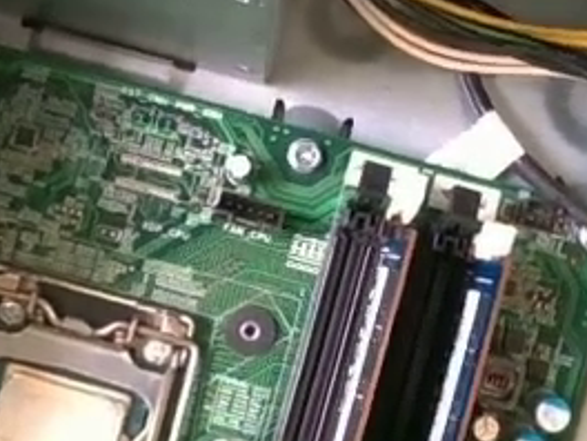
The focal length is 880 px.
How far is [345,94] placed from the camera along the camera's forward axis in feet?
0.720

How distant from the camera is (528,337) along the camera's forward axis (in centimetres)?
21.2

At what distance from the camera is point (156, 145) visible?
20.8cm

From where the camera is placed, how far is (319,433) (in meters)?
0.203

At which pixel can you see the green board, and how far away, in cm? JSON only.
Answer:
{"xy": [94, 150], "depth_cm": 20.7}

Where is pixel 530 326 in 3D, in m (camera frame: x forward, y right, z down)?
(0.212, 0.056, 0.025)

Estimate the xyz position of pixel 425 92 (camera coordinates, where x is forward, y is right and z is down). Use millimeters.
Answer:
(220, 32, -31)

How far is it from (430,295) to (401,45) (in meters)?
0.058

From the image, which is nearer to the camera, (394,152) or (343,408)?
(343,408)

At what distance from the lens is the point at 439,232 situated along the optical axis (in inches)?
7.73

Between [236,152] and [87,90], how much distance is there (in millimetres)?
38

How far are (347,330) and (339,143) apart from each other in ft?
0.145

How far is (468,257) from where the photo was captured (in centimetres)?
19.5

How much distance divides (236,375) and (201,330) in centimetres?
1.4

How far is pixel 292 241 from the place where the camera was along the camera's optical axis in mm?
209

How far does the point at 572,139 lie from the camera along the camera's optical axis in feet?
0.734

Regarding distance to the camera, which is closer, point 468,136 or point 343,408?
point 343,408
